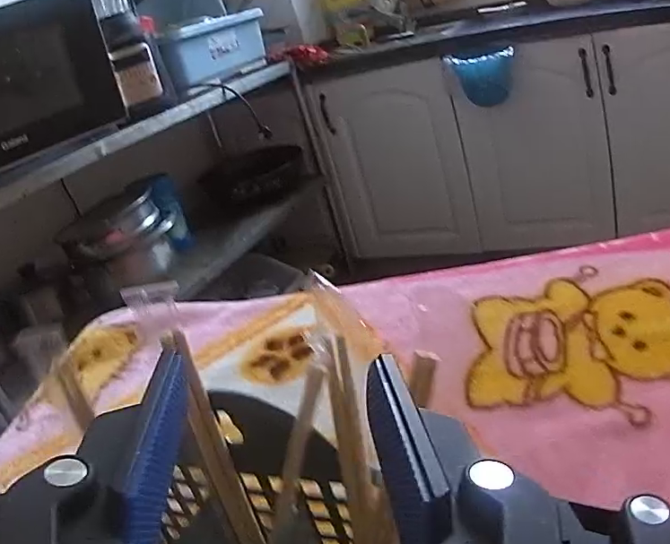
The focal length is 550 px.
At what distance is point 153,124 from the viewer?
1.040m

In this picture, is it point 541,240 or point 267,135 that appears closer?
point 541,240

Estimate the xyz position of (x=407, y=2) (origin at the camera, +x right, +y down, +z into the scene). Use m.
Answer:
(0.273, -0.935, 1.757)

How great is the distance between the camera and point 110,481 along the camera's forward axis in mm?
75

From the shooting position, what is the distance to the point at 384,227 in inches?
66.98

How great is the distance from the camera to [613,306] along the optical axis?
17.71 inches

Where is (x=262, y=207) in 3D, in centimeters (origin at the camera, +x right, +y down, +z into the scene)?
(-19.4, -17.3, 146.5)

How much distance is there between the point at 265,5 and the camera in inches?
67.69

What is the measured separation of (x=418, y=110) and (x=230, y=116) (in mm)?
631

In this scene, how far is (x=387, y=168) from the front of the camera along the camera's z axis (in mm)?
1594

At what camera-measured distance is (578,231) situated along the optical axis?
1.449 metres

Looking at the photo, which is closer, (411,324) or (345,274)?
(411,324)

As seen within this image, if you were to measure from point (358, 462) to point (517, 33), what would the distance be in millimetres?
1313

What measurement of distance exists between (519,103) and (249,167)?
77.2 cm

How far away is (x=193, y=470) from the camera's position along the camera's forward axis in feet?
0.820

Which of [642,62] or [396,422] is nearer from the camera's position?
[396,422]

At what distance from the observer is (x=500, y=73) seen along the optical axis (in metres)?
1.246

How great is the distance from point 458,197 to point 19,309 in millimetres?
1183

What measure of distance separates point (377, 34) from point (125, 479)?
1.846m

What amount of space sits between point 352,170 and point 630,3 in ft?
3.132

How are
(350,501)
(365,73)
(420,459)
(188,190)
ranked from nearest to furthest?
(420,459), (350,501), (365,73), (188,190)

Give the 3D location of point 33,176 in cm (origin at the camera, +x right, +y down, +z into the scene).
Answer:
(-48.6, -15.2, 78.8)

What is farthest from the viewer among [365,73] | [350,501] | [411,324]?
[365,73]
